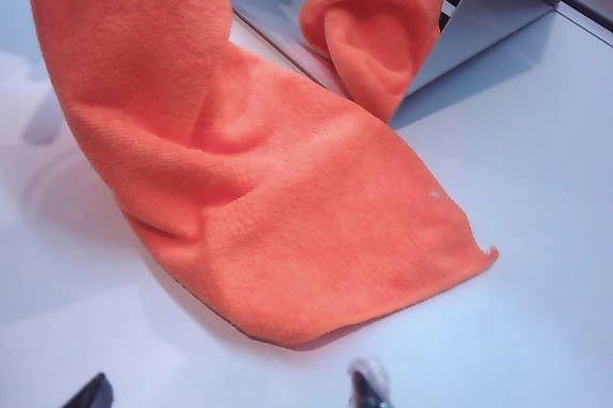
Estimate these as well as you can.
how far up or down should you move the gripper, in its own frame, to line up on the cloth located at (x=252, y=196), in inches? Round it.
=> down 2
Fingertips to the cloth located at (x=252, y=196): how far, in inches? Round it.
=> 6
